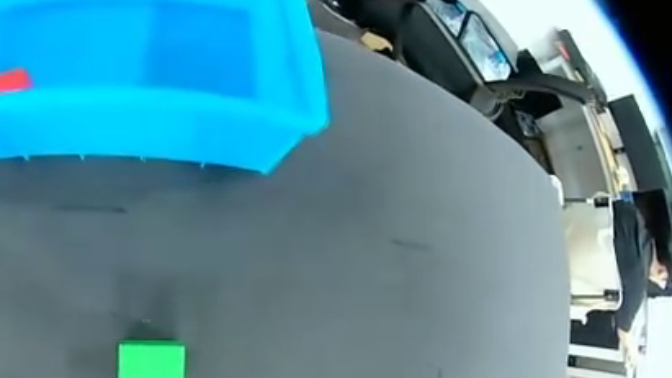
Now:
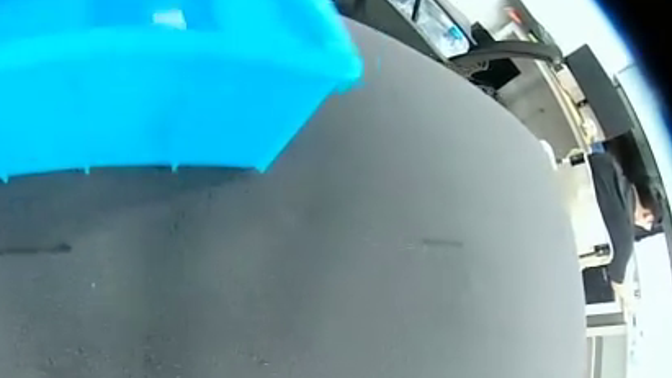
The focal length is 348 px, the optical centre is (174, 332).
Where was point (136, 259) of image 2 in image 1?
[169, 225]
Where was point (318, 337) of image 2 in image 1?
[290, 298]
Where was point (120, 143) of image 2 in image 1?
[168, 146]
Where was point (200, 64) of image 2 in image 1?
[223, 112]
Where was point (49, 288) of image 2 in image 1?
[107, 238]
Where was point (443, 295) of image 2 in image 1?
[405, 287]
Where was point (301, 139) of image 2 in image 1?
[303, 152]
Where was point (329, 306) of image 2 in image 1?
[302, 277]
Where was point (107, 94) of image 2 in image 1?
[164, 120]
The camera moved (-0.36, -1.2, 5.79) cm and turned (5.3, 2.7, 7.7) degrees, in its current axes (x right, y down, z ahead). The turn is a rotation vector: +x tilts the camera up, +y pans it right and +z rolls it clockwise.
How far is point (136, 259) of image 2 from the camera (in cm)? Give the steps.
In image 1: (169, 225)
Lens distortion: small
With the camera's turn undone = (169, 225) rotated by (-5.3, -2.7, -7.7) degrees = (141, 262)
Shift in x = 141 − 136 = 5 px, too small to triangulate
Depth by eye ≈ 12.3 cm
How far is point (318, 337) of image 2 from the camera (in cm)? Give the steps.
In image 1: (290, 298)
Lens distortion: too large to triangulate
Depth by eye ≈ 13.1 cm
